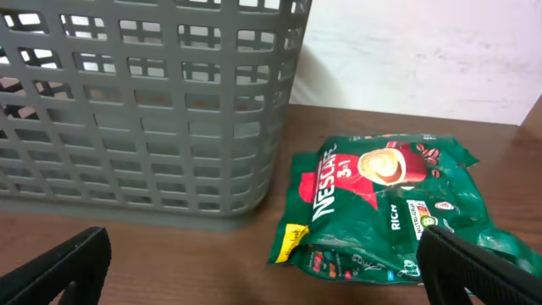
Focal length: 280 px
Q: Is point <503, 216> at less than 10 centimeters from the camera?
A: No.
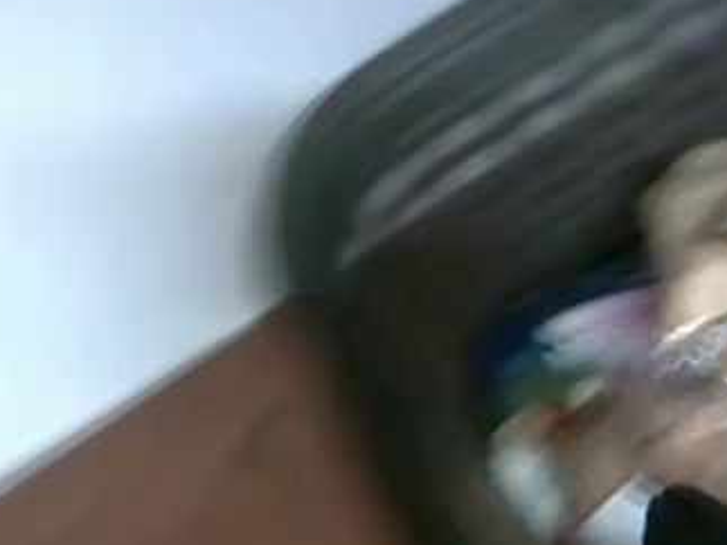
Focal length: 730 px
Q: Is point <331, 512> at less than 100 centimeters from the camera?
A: Yes.
